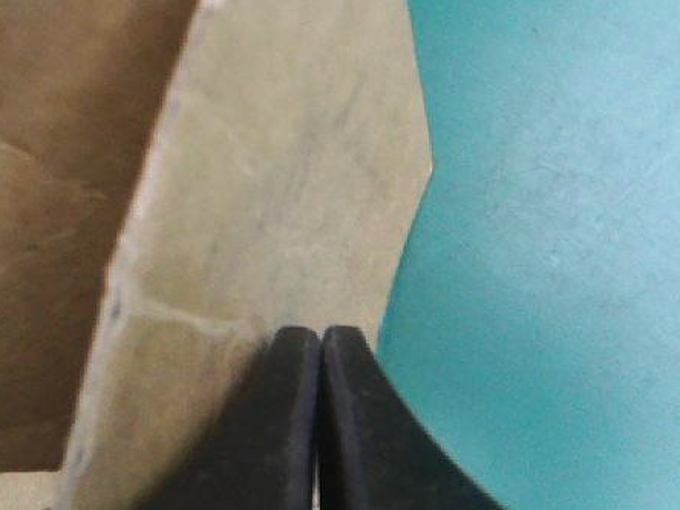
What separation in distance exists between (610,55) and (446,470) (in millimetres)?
191

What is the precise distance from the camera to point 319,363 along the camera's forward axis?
4.22 inches

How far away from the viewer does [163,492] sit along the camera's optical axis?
0.250 ft

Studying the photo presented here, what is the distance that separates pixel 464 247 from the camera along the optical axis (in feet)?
0.808

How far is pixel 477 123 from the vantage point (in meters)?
0.246

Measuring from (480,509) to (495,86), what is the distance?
191 mm

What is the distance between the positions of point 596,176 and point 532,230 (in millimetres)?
26

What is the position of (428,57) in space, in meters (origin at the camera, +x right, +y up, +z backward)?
(0.030, 0.066, -0.250)

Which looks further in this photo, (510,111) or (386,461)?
(510,111)

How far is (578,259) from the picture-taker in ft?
0.781

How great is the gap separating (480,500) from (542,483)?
0.174 meters

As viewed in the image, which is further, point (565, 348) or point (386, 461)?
point (565, 348)

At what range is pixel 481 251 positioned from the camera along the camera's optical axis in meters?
0.245

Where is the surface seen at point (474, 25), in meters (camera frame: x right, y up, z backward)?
(0.044, 0.076, -0.247)

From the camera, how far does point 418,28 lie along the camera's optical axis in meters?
0.251

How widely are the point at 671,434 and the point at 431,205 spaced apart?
0.315 ft

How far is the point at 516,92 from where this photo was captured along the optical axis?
0.798 ft

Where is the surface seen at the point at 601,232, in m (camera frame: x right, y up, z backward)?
(0.080, 0.007, -0.237)

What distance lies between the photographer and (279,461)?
0.271ft

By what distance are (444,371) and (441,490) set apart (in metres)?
0.170

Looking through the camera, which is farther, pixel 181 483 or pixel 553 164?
pixel 553 164
